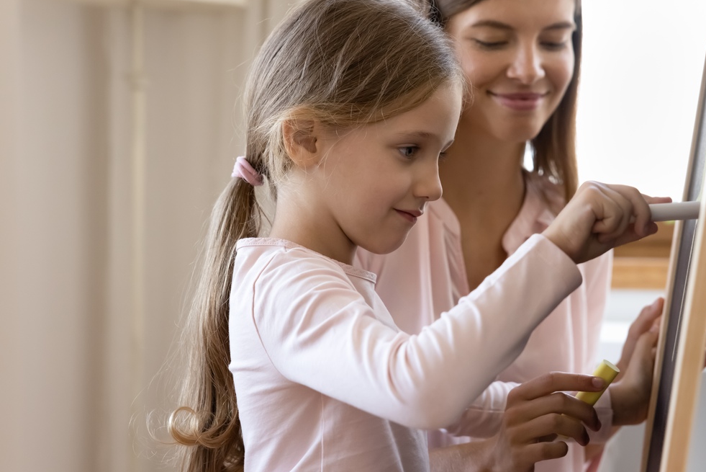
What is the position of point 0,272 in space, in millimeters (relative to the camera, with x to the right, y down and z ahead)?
(-772, 80, 1931)

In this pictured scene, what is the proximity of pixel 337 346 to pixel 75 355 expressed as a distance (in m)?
1.58

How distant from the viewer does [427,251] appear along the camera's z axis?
118cm

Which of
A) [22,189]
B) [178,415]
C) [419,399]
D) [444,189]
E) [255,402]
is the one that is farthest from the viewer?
[22,189]

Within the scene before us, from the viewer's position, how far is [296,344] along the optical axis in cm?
71

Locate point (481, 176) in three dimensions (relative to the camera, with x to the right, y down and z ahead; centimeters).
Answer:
(19, -9, 129)

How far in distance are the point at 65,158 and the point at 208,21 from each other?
46 cm

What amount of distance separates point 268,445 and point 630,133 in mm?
1586

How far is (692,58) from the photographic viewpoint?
2.07m

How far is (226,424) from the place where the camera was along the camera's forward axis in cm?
98

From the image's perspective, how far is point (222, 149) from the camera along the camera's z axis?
79.8 inches

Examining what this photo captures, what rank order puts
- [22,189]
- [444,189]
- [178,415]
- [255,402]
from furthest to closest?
[22,189] > [444,189] > [178,415] > [255,402]

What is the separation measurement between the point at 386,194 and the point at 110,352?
4.75 ft

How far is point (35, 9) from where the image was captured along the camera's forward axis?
1.93 metres

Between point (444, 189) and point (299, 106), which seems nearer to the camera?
point (299, 106)

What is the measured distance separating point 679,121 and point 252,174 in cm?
149

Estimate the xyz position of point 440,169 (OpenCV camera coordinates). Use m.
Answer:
(0.13, -0.10, 1.28)

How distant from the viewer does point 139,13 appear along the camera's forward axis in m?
1.89

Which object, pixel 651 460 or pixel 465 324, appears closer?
pixel 465 324

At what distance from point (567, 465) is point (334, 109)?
0.65m

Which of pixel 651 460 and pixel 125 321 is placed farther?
pixel 125 321

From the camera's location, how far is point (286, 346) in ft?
2.38

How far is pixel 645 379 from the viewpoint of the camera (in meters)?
1.03
